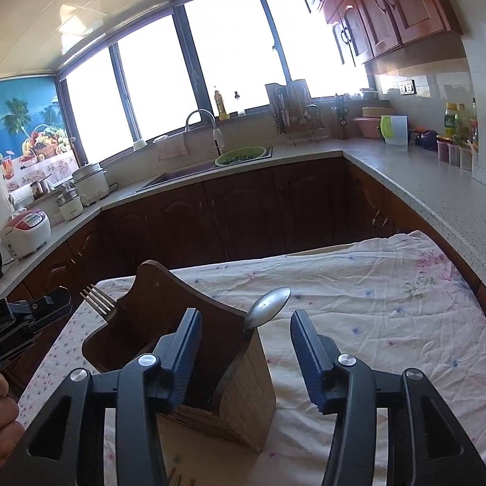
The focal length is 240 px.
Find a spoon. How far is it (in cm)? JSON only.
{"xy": [267, 308], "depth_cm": 13.9}
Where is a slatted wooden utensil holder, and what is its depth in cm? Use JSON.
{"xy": [229, 403], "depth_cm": 12.1}
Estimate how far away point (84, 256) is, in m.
1.163
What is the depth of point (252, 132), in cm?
147.3
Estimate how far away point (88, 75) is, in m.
1.430
